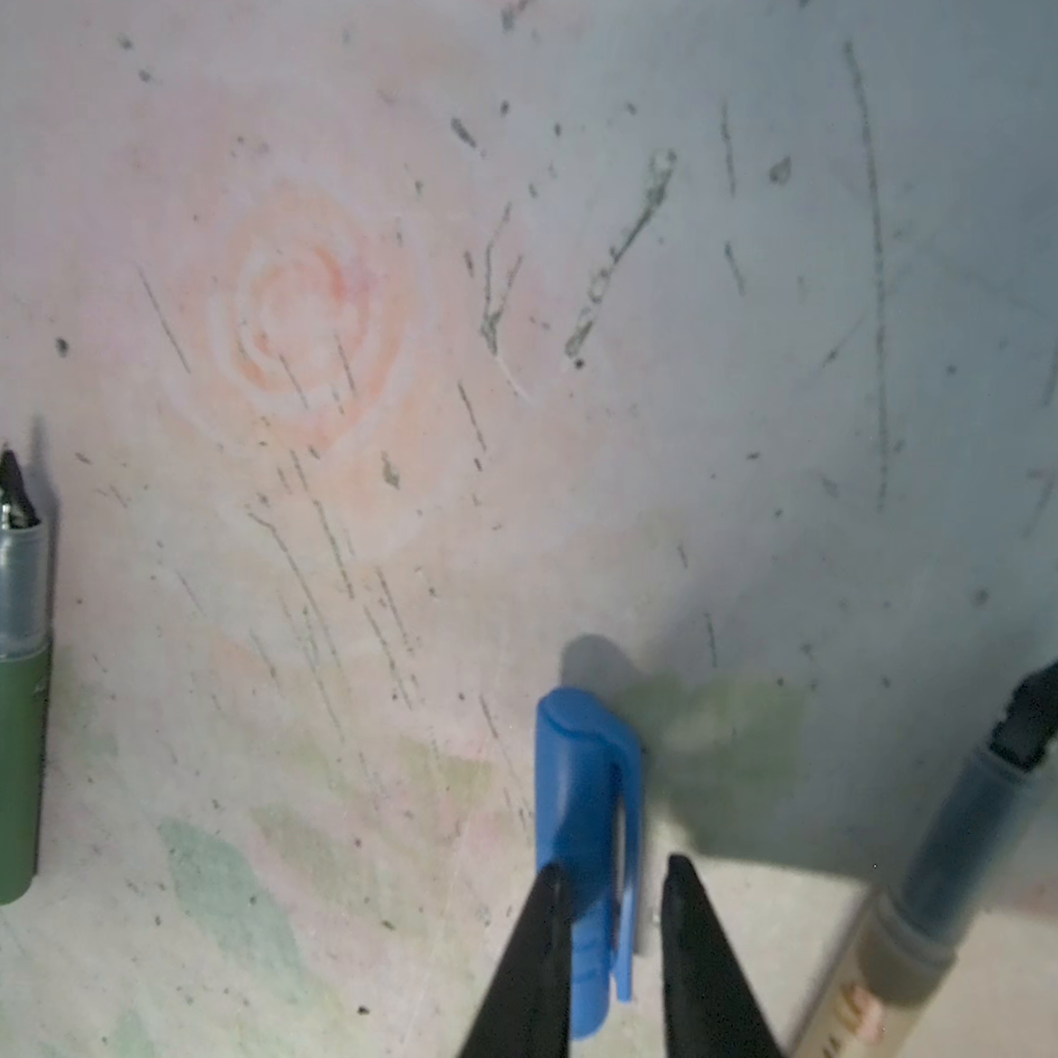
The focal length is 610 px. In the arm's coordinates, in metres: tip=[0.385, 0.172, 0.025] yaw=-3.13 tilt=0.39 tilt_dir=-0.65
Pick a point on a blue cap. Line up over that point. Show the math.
Blue cap: at (585, 744)
Where the gripper would land: (614, 865)
Gap right in the image ≈ -0.005 m
Gap up in the image ≈ 0.020 m
Image right, in the arm's axes = (cos(yaw), sin(yaw)) = (cos(-3.13), sin(-3.13)) = (-1.000, -0.012)
Image up, in the arm's axes = (-sin(yaw), cos(yaw)) = (0.012, -1.000)
Move = gap right · image right + gap up · image up = -0.005 · (-1.000, -0.012) + 0.020 · (0.012, -1.000) = (0.005, -0.020) m
New position = tip + move = (0.385, 0.172) + (0.005, -0.020) = (0.390, 0.152) m
Length of the move = √(0.005² + (-0.020)²) = 0.021 m
Lined up to begin with (within 0.02 m)? 0.021 ≥ 0.02, so no
